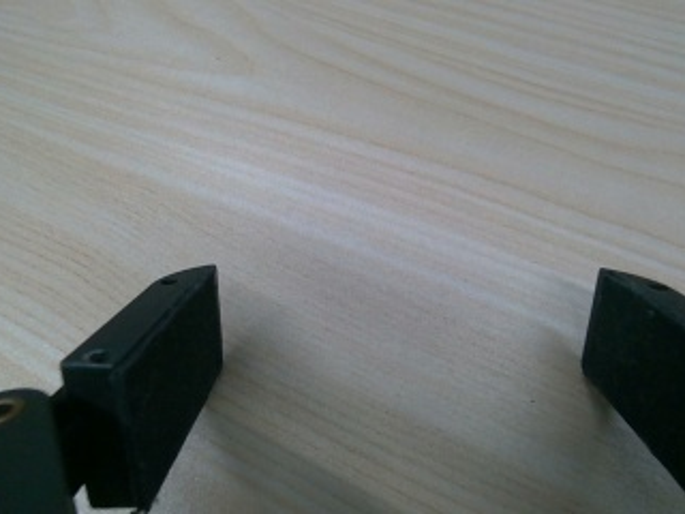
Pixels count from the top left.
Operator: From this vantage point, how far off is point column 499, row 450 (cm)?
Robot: About 9.5 cm
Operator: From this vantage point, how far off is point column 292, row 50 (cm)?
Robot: About 15.4 cm
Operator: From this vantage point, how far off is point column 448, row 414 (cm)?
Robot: About 9.8 cm
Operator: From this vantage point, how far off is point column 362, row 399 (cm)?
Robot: About 10.1 cm
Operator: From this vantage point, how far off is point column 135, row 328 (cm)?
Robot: About 6.6 cm
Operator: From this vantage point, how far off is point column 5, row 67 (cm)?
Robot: About 15.4 cm
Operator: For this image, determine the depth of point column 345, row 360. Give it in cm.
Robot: About 10.5 cm
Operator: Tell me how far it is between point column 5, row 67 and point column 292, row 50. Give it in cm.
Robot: About 9.3 cm
